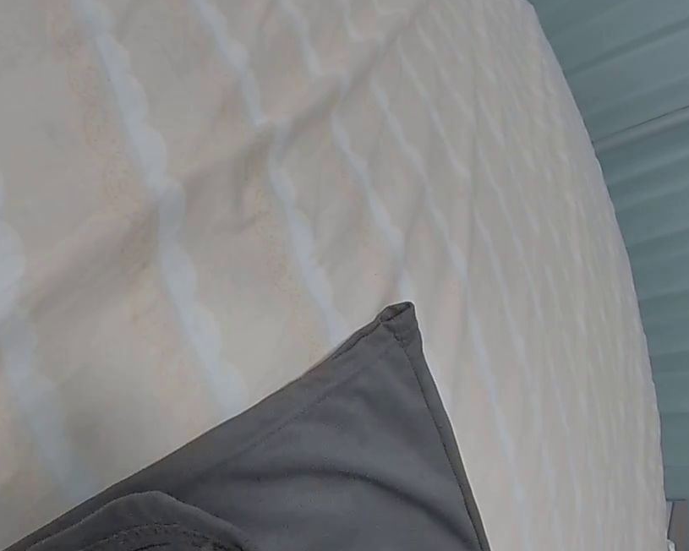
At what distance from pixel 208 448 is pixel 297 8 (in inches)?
12.23

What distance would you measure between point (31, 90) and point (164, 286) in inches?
4.26

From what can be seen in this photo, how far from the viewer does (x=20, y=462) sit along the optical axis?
4.68 inches

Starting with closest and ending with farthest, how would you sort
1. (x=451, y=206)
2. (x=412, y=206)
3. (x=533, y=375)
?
(x=412, y=206) → (x=451, y=206) → (x=533, y=375)

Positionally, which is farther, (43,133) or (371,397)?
(371,397)

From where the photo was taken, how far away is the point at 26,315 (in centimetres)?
13.2

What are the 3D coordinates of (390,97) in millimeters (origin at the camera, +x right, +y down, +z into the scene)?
(41, -147, 364)

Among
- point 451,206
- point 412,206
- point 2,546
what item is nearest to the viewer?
point 2,546

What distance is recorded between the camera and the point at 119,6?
8.04 inches

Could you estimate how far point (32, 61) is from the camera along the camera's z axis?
6.37 inches

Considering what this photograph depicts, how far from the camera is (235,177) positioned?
219 mm

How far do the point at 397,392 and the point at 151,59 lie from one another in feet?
0.755

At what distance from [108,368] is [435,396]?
0.686 ft

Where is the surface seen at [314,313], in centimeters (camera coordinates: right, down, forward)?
(-1.6, 2.0, 23.7)

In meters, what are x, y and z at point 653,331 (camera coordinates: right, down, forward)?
(1.034, 0.143, 1.342)

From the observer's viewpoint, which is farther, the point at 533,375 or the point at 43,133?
the point at 533,375

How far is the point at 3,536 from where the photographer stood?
0.105 m

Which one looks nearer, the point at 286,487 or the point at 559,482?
the point at 286,487

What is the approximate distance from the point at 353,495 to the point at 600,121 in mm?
1452

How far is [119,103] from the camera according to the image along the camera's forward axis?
7.40 inches

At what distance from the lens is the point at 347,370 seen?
235 millimetres

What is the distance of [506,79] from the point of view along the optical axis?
2.112ft

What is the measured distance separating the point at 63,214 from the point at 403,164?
0.824 ft
